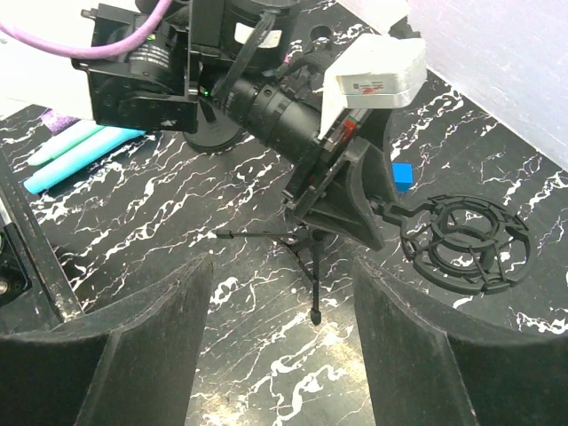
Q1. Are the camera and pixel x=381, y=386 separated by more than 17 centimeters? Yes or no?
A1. No.

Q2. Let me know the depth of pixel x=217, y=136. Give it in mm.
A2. 588 millimeters.

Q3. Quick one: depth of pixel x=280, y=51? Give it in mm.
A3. 234 millimeters.

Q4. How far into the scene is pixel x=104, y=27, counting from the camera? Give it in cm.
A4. 24.2 centimeters.

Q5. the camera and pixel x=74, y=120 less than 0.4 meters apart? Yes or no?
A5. No.

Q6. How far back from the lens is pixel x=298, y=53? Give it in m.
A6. 0.669 meters.

